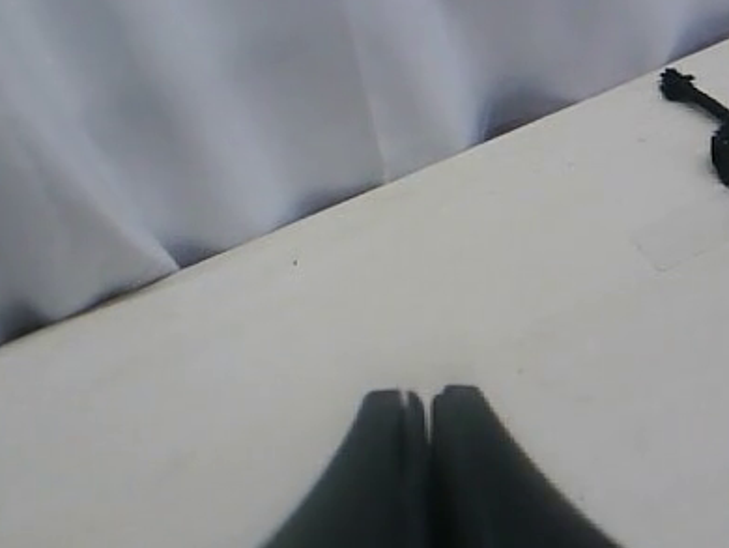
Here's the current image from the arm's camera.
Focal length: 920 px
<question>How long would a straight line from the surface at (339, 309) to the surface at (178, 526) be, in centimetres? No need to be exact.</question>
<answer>Somewhere around 13 centimetres.</answer>
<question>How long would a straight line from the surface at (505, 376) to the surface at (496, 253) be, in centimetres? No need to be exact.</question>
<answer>Somewhere around 8 centimetres.</answer>
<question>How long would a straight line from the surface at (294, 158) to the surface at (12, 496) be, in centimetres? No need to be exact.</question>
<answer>Somewhere around 22 centimetres.</answer>
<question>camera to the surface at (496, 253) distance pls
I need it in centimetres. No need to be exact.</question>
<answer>Close to 49 centimetres.</answer>
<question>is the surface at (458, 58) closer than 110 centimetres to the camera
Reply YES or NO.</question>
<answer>YES</answer>
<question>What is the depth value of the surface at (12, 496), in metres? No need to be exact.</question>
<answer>0.47 metres or so.</answer>
